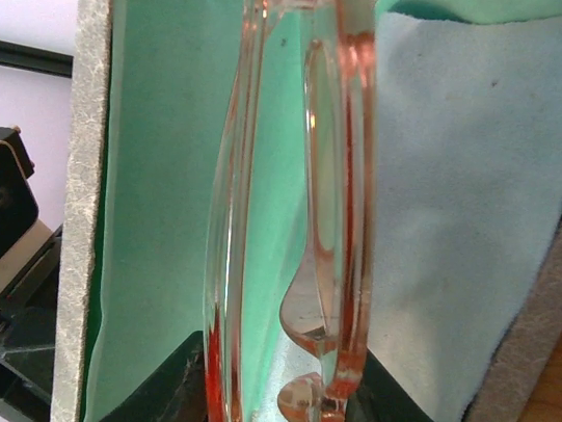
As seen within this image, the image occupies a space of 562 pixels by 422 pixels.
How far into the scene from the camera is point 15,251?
0.174 meters

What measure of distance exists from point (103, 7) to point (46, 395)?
0.148 meters

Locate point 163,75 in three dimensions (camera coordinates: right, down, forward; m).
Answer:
(-0.027, -0.031, 0.092)

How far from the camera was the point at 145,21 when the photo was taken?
84 millimetres

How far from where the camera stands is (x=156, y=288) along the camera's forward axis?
10.7 cm

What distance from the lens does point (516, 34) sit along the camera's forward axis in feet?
0.297

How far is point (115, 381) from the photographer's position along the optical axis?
106 millimetres

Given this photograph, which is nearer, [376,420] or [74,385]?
[376,420]

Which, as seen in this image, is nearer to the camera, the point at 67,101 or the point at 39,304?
the point at 39,304

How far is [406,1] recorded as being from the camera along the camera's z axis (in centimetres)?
11.6

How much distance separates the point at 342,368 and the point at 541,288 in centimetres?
4.4

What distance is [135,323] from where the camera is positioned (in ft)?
0.346

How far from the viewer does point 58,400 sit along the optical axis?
10.3cm

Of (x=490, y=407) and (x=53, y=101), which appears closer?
(x=490, y=407)

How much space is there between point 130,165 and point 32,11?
60.6cm

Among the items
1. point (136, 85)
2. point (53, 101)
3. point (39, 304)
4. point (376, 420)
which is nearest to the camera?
point (376, 420)

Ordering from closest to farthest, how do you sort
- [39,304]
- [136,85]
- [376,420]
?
[376,420]
[136,85]
[39,304]

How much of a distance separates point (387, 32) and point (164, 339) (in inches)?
4.39

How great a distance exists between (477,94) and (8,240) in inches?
6.90

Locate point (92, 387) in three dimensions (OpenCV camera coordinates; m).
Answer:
(-0.048, 0.045, 0.101)

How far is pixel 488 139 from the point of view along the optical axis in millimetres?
95

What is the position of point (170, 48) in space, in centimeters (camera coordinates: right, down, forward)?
(-2.5, -3.7, 9.2)

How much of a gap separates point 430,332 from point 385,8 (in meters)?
0.095
